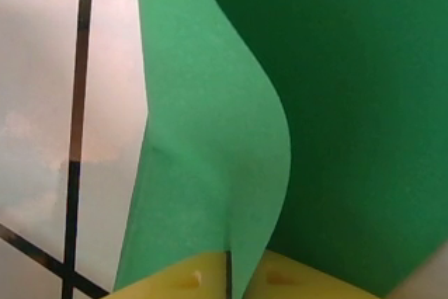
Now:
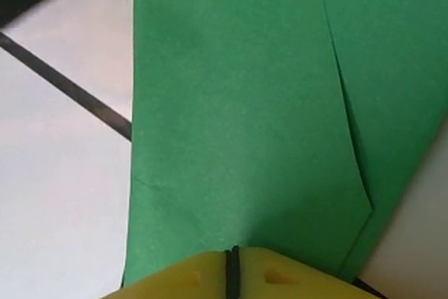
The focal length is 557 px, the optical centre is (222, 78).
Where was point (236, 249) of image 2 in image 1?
on the gripper
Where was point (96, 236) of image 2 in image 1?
out of view
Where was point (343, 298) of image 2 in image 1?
on the gripper
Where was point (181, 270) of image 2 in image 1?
on the gripper
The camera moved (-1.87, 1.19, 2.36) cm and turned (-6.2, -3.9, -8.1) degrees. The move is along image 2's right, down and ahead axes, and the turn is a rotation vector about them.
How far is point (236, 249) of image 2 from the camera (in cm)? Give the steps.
Same point in image 1: it moves with the camera, so can't triangulate
Depth by eye: about 8.9 cm
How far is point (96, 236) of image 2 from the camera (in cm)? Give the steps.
Same point in image 1: out of view, so can't triangulate
Depth by eye: about 12.6 cm
